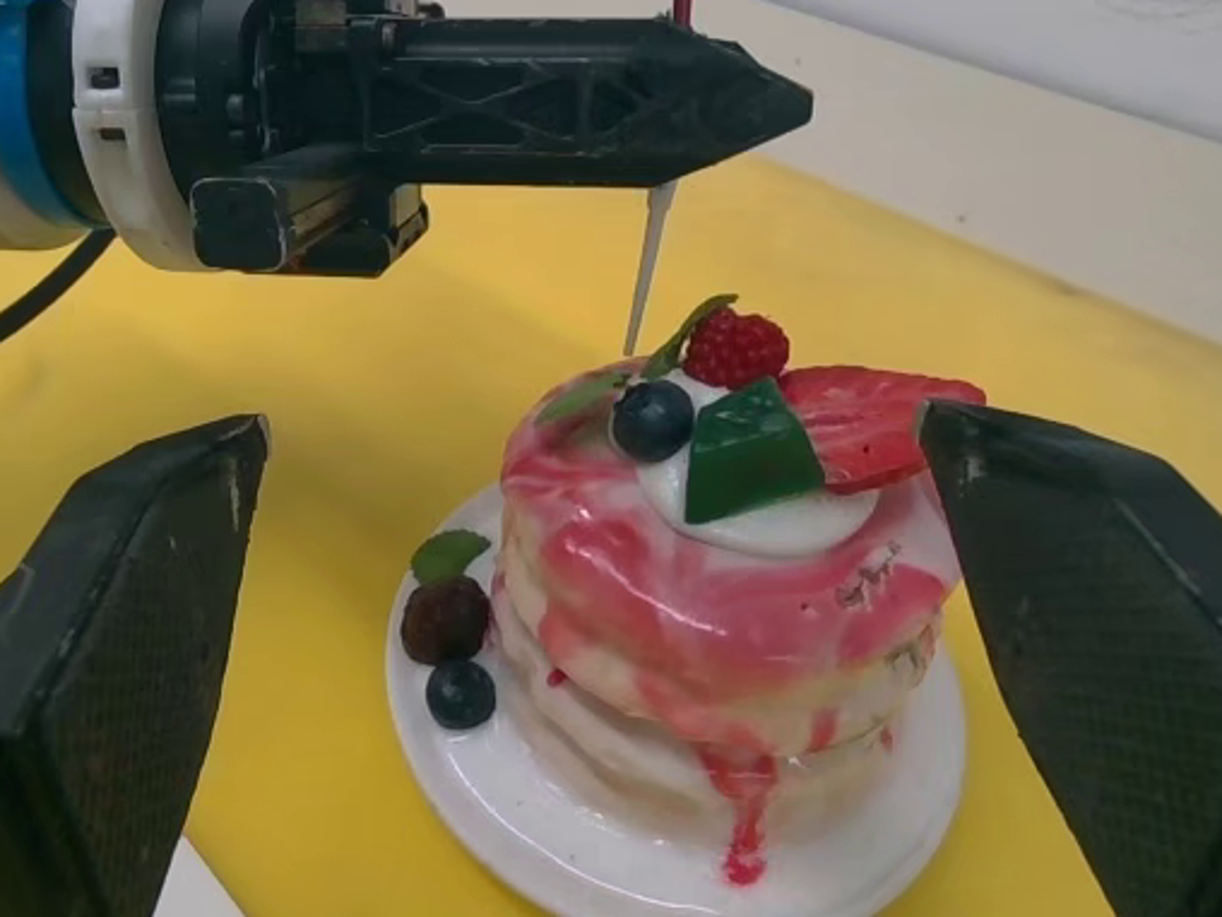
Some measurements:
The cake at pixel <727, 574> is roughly 8.0 centimeters across.
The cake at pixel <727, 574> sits 15.3 centimeters from the camera.
